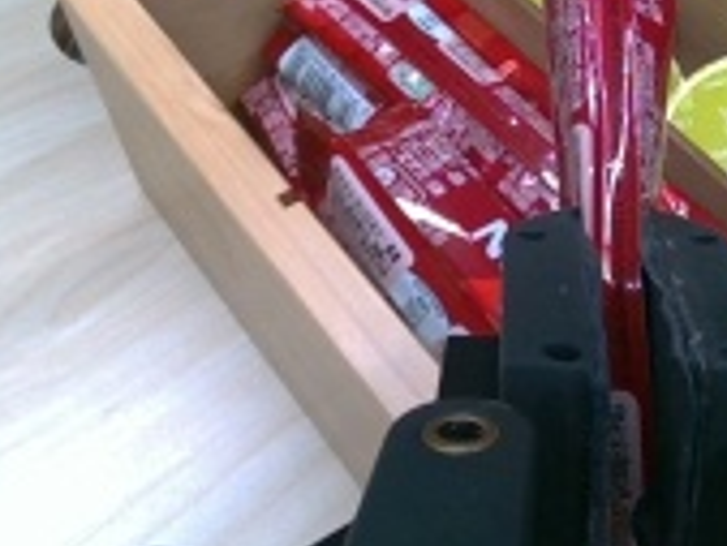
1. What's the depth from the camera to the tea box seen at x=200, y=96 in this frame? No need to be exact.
Somewhere near 20 cm.
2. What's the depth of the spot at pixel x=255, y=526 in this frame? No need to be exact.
Somewhere near 22 cm.
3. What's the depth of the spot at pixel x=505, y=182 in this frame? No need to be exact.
Somewhere near 19 cm.
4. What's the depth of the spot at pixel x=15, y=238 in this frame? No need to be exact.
Somewhere near 27 cm.
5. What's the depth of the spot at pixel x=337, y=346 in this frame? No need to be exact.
Somewhere near 16 cm.
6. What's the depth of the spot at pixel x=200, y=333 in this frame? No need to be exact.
Somewhere near 25 cm.
